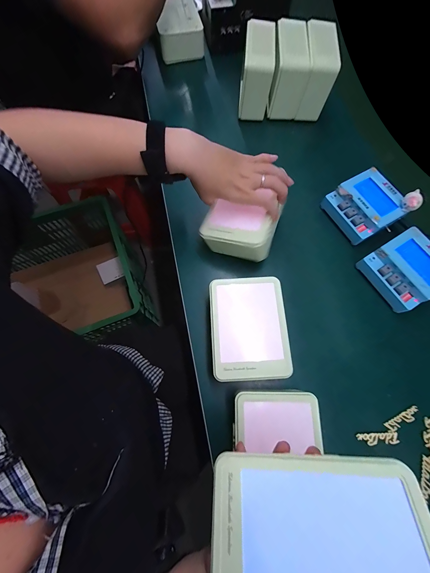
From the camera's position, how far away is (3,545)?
0.392 ft

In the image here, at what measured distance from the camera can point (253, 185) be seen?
31.7 centimetres

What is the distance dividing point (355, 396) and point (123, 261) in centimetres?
73.7

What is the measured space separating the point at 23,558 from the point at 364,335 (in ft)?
1.423

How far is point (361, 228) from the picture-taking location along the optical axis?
390 mm

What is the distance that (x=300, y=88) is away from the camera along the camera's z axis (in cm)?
44.0

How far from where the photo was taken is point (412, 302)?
1.140 feet

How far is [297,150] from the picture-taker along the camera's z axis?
1.610 feet

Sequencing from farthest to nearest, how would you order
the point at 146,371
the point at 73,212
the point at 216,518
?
the point at 73,212, the point at 146,371, the point at 216,518

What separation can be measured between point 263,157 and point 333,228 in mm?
192

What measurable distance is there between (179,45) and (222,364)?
2.323 feet

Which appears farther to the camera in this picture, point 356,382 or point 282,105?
point 282,105

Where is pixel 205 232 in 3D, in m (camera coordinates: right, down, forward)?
(-0.015, -0.085, 0.359)

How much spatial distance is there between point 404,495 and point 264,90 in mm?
594

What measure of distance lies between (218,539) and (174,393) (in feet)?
1.123

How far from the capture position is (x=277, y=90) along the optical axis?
443mm

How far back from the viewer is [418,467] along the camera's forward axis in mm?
306

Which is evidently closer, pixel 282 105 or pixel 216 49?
pixel 282 105

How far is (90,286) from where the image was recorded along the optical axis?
0.936 metres

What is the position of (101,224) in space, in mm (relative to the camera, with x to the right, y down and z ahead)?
(-474, -258, 958)

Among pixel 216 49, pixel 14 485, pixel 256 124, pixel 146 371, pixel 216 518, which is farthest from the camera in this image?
pixel 216 49

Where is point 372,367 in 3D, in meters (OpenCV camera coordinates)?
(0.243, 0.125, 0.355)

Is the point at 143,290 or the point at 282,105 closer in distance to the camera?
the point at 282,105
